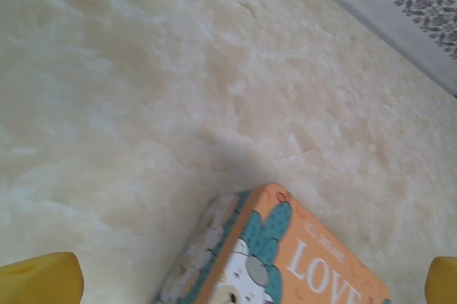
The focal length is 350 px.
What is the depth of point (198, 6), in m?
0.348
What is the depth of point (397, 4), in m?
0.579
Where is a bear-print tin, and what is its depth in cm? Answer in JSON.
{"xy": [261, 282], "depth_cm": 22.6}
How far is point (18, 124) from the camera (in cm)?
22.4
